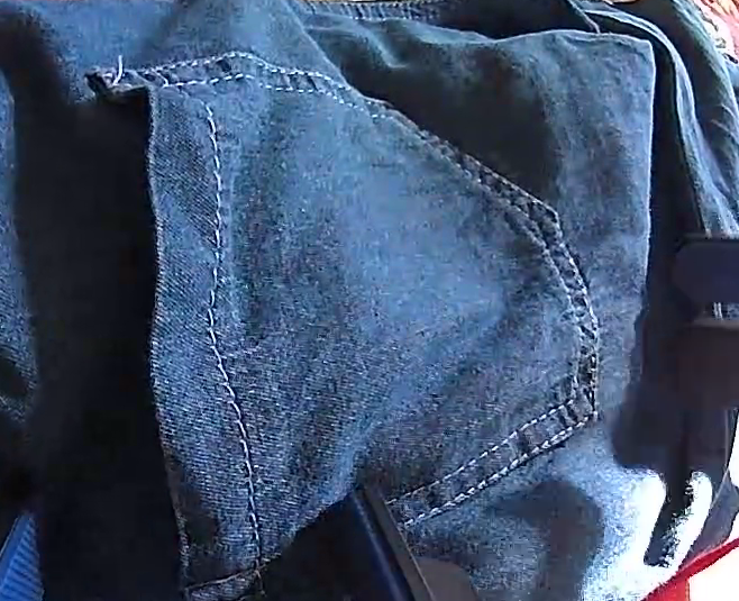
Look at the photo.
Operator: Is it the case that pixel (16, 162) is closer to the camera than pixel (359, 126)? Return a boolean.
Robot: true
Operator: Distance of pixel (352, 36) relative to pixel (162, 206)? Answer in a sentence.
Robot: They're about 3.9in apart.
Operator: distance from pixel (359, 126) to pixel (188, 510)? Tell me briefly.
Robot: Around 3.5in, point to point.
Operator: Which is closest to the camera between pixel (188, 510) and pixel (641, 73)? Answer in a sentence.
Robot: Pretty sure it's pixel (188, 510).
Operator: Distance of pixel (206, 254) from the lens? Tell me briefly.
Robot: Close to 4.1in.
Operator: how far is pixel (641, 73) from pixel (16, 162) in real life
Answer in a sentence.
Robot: I get 7.6in.
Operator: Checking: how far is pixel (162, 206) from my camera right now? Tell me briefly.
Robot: 3.9in.
